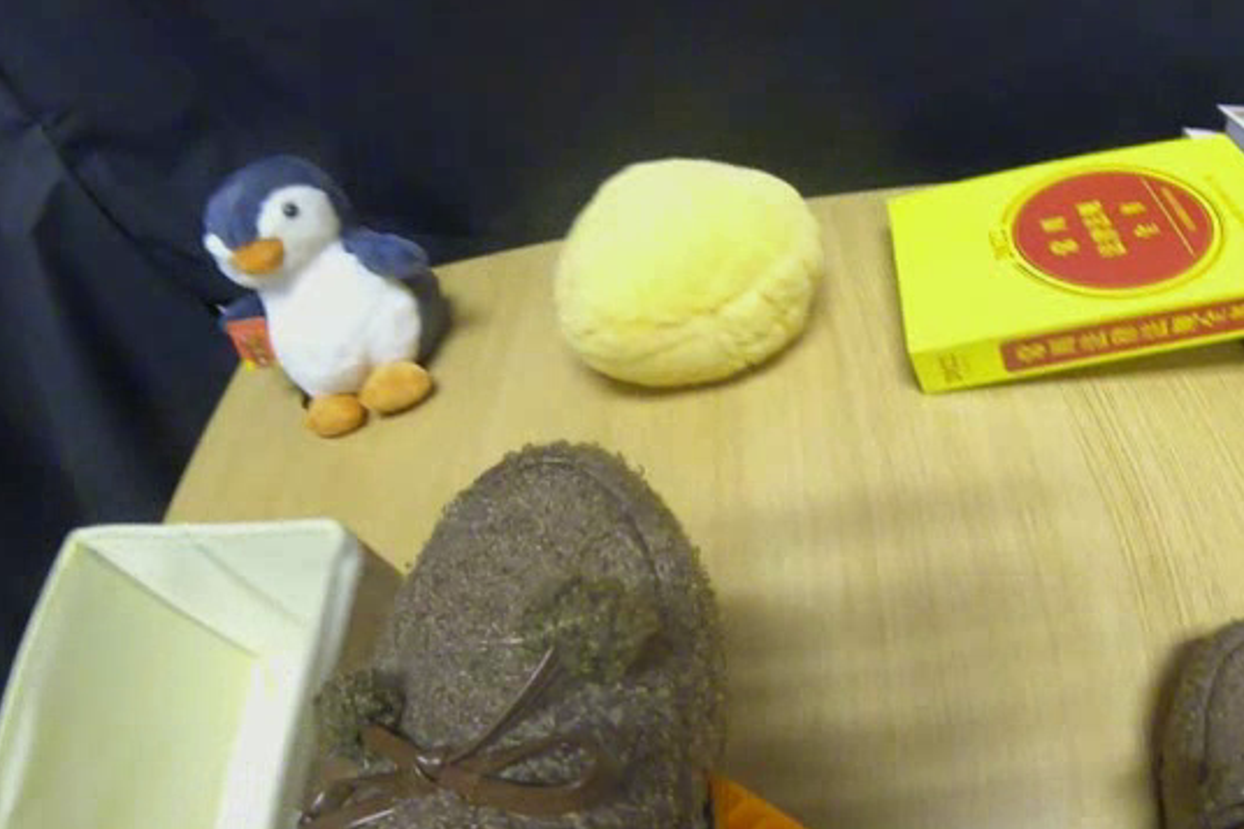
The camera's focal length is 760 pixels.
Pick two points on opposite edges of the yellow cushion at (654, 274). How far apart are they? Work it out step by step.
True size ~ 16.0 cm
Endpoints: (553, 274), (822, 274)
Apparent size = 822 - 553 = 269 px
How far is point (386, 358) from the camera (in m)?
0.523
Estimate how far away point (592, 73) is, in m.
0.570
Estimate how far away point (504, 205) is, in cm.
72.1
